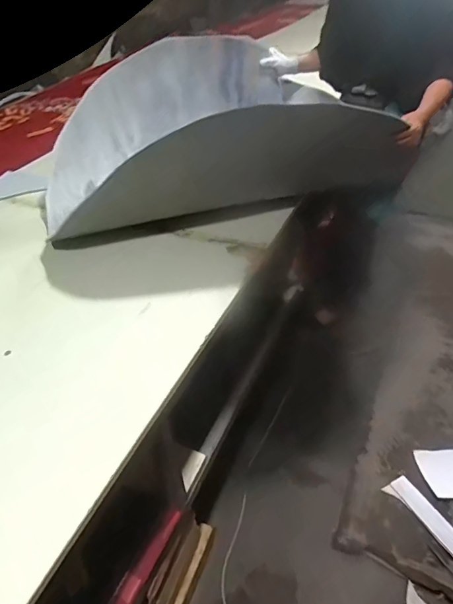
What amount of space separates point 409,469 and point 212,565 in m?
0.726

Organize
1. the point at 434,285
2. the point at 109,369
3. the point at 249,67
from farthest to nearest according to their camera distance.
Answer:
the point at 434,285, the point at 249,67, the point at 109,369

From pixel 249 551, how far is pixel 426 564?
50.9 centimetres

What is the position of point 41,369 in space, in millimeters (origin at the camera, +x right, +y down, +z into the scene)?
(-396, 145, 905)

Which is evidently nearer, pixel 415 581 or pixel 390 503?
pixel 415 581

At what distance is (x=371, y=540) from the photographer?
1.274 metres

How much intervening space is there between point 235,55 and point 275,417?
123.3 centimetres

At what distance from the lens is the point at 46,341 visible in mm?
936

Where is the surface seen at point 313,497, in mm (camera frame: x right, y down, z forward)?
(281, 627, 1359)

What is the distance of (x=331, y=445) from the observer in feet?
4.707

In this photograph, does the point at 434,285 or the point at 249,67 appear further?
the point at 434,285

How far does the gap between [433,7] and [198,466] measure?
1389mm

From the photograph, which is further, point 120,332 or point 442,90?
point 442,90

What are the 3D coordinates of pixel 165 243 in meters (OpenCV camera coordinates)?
(-0.182, -0.174, 1.260)

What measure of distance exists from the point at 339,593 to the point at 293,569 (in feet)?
0.446

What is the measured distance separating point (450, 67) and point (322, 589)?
1.544 metres

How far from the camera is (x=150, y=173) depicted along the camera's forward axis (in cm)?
97.7

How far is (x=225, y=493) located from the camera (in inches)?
51.86

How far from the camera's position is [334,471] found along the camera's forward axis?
139.3 cm

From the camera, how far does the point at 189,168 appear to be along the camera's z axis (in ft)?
3.308

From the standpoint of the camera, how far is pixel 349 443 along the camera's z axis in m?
1.474

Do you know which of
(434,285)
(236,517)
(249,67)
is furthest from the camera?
(434,285)

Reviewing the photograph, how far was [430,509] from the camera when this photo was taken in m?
1.327
